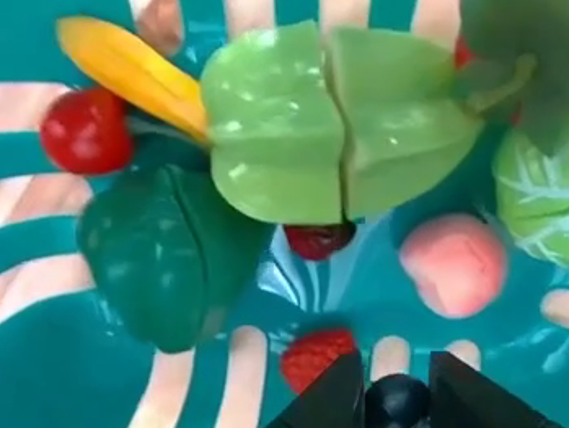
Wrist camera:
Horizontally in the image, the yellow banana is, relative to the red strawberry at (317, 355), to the left.
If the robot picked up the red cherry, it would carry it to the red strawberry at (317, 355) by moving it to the right in the frame.
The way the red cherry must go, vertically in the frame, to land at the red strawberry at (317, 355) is down.
